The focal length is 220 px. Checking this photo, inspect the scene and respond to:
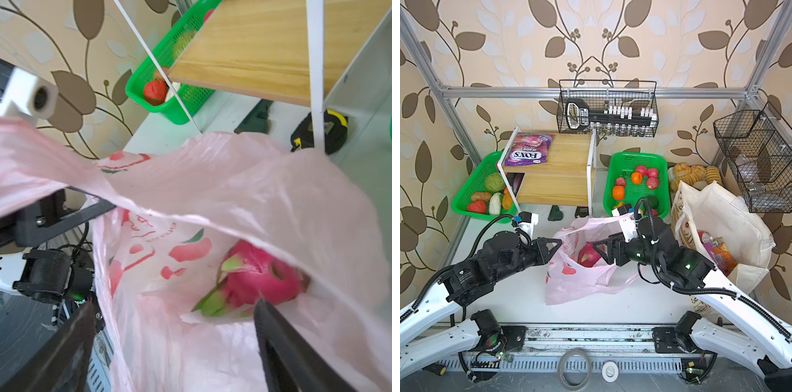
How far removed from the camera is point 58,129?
1.949 ft

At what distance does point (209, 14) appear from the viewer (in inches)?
24.97

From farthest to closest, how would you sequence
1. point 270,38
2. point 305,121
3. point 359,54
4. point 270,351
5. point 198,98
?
point 198,98, point 305,121, point 270,38, point 359,54, point 270,351

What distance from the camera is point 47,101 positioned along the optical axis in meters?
0.188

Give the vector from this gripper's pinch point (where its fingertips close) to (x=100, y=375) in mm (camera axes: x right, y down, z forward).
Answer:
(-162, 251, 289)

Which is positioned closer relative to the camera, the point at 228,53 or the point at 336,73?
the point at 336,73

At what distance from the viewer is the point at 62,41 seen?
0.527m

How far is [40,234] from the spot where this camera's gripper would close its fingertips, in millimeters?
146

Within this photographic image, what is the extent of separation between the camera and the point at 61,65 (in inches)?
21.45

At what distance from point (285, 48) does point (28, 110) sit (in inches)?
11.82

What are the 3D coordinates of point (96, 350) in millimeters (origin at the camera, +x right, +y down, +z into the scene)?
(-190, 273, 405)

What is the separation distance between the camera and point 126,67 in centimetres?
66.5

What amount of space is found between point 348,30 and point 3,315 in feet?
3.078

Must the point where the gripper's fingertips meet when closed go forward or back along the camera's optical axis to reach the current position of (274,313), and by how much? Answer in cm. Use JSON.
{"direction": "back", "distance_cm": 1.8}

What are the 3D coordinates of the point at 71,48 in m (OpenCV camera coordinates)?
(-0.333, -0.366, 0.545)

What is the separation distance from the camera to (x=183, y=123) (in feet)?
1.912

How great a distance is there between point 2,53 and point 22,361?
0.669 metres

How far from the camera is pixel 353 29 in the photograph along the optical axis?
25.3 centimetres

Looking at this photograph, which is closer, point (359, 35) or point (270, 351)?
point (270, 351)

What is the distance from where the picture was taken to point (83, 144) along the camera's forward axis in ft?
2.166

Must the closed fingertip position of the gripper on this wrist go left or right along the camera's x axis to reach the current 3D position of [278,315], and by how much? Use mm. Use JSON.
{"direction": "right", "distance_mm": 37}

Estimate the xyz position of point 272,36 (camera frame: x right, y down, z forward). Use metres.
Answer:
(0.104, -0.207, 0.311)

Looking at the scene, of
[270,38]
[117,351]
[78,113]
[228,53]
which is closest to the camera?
[117,351]

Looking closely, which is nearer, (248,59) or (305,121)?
(248,59)

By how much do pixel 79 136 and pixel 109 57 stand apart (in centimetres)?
23.7

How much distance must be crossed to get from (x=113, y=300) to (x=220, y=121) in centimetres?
44.7

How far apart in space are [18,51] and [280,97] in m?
0.599
